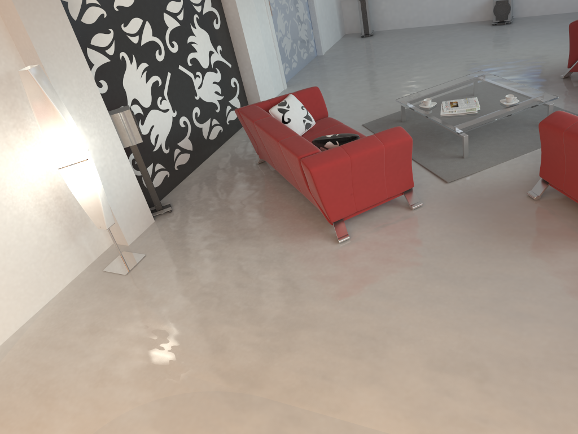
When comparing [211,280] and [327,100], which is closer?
[211,280]

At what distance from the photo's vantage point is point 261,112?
15.8 ft

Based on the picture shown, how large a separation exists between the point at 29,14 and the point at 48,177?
1239 millimetres

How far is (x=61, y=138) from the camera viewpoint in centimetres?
370

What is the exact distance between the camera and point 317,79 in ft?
24.8

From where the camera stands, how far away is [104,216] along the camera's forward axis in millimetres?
4112

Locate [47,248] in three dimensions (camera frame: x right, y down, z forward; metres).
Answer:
(-2.01, 0.26, 4.17)

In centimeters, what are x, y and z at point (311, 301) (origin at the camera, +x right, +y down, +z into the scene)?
(16, 60, 355)

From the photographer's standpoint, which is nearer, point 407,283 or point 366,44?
point 407,283

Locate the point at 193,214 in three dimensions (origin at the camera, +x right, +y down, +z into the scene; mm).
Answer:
(-943, -25, 4934)

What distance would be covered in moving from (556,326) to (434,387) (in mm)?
837

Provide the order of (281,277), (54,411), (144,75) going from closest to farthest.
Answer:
(54,411) → (281,277) → (144,75)

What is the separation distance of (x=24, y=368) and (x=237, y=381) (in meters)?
1.66

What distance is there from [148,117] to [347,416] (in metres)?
3.58

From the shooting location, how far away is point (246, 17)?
611 cm

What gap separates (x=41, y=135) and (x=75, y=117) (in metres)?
0.30

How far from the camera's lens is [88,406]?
318cm

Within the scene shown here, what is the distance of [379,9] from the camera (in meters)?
8.88

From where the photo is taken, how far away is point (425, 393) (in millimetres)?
2756

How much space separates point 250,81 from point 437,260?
12.5ft

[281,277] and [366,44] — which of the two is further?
[366,44]

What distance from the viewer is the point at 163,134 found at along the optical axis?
528cm

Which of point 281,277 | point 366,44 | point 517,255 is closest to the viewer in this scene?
point 517,255
